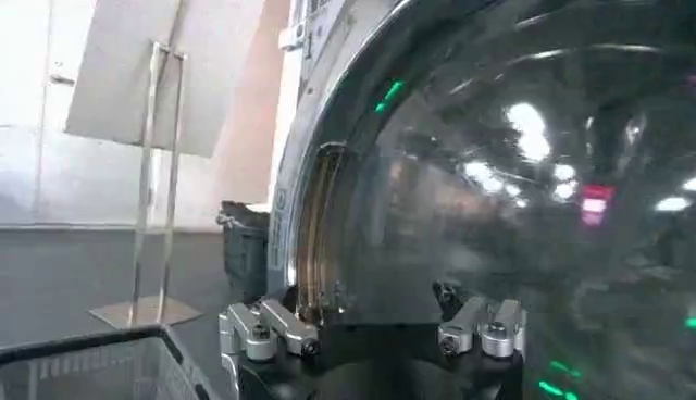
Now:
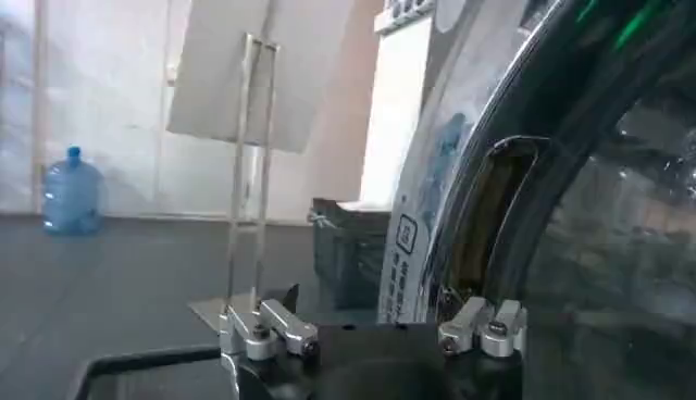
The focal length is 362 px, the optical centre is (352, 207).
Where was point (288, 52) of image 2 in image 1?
[196, 61]
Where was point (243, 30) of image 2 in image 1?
[149, 38]
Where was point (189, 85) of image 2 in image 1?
[91, 86]
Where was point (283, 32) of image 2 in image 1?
[190, 41]
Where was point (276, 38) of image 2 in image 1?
[184, 47]
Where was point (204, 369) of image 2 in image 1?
[120, 349]
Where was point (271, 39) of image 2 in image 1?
[178, 49]
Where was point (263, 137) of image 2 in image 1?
[171, 141]
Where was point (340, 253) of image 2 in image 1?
[250, 251]
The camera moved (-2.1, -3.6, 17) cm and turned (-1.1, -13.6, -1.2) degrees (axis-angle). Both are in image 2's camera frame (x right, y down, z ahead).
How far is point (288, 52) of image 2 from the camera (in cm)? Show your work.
Match in image 1: (196, 61)
Lens distortion: small
Corrected for the turn = (196, 61) rotated by (1.1, 13.6, 1.2) degrees = (292, 61)
Disparity in y = 61 - 52 = 9 px, too small to triangulate
Depth: about 139.4 cm
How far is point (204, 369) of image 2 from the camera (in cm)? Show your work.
Match in image 1: (120, 349)
Lens distortion: small
Corrected for the turn = (120, 349) rotated by (1.1, 13.6, 1.2) degrees = (226, 323)
Disparity in y = 323 - 369 = -46 px
Pixels from centre = 323 - 207 = 116 px
Depth = (focal length * move down - pixels from centre * move ahead) / disparity = (362 * (-3.6) - 116 * 17) / (-46) = (-1303.2 - 1972) / (-46) = -3275.2 / (-46) = 71.2 cm
